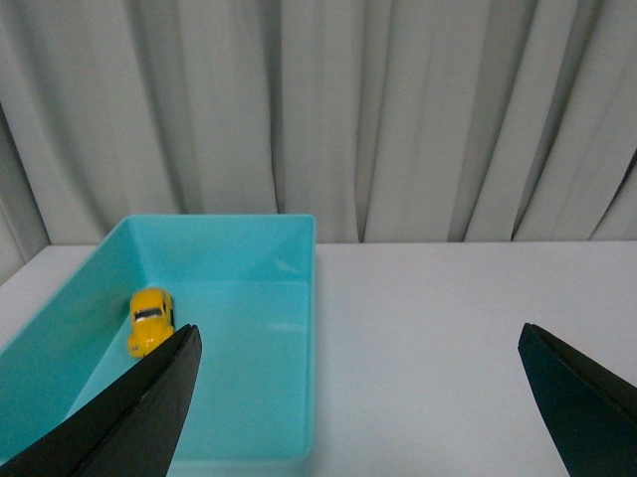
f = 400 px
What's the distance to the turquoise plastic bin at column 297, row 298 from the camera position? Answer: 51.5 cm
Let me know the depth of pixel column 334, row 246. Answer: 65.5 cm
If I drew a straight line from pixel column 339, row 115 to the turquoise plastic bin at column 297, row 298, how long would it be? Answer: 24.0 cm
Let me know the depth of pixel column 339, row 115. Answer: 50.2 cm
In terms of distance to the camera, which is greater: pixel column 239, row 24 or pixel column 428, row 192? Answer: pixel column 428, row 192
